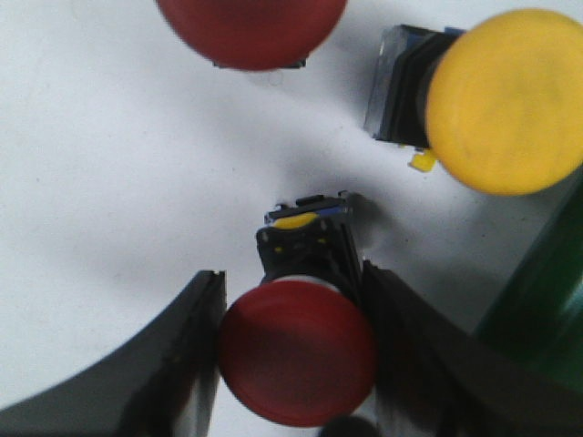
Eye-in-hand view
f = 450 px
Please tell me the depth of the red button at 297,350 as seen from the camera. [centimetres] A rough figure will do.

10

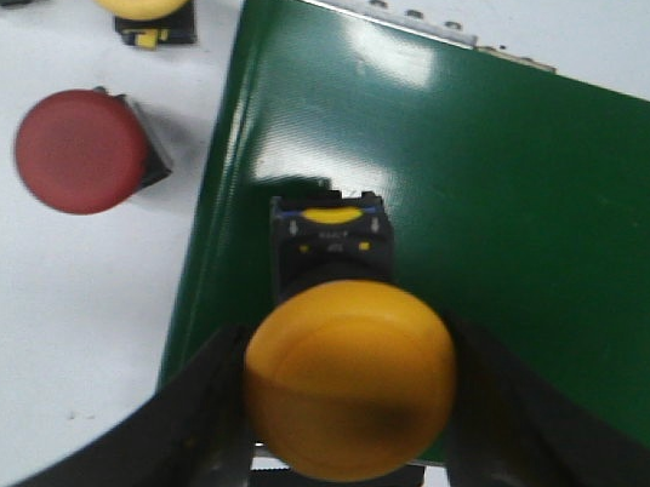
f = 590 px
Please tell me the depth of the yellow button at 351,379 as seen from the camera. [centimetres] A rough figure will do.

11

